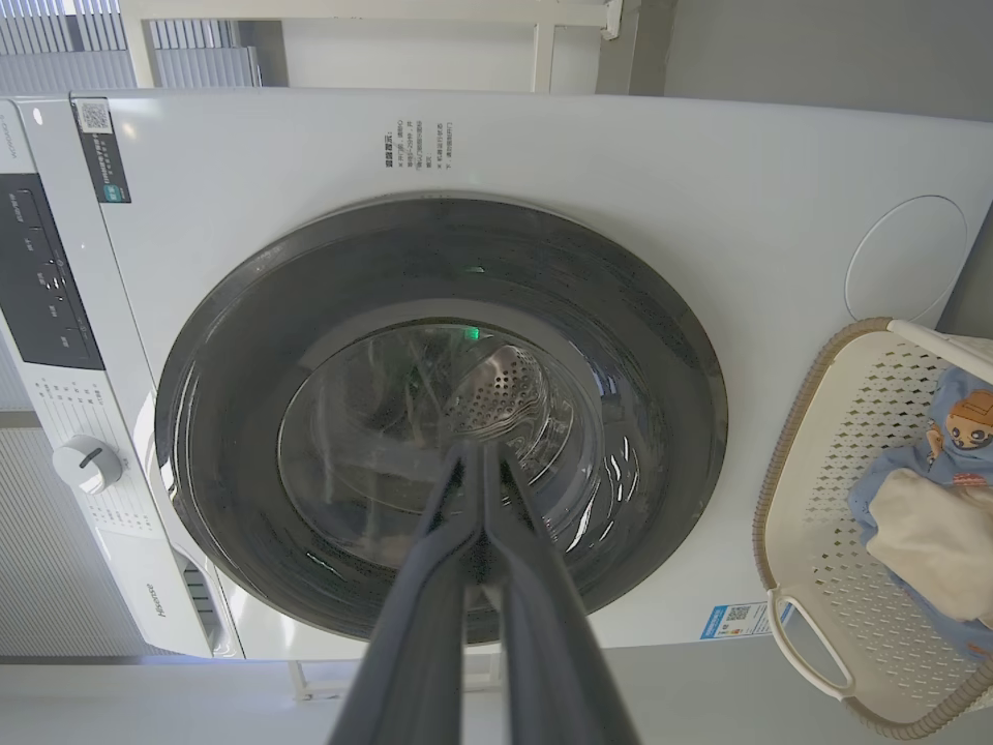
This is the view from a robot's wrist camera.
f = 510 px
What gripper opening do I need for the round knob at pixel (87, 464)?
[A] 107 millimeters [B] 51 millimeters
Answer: [B]
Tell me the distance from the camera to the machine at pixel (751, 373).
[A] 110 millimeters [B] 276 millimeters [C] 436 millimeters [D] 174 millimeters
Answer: [C]
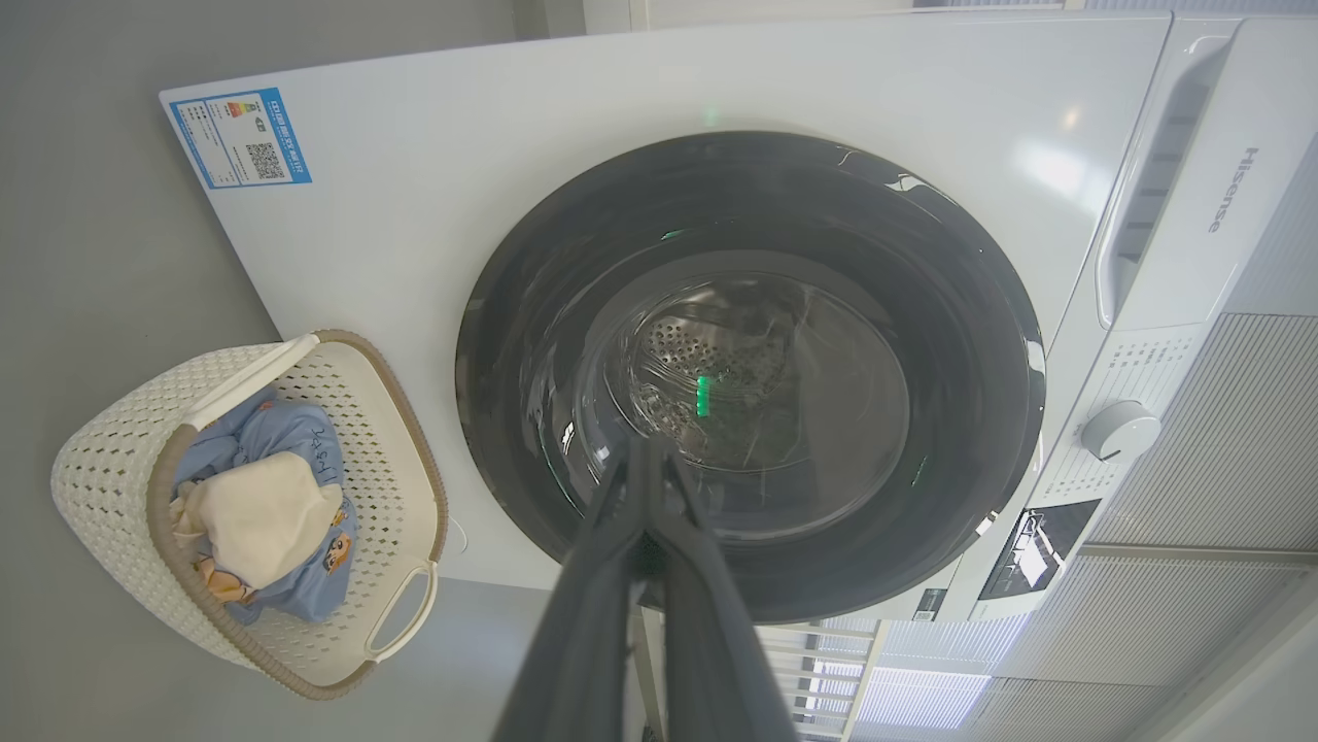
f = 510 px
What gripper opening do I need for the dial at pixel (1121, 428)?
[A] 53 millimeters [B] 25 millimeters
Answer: [A]
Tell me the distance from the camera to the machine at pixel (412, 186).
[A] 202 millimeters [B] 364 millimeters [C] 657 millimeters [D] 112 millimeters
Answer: [B]
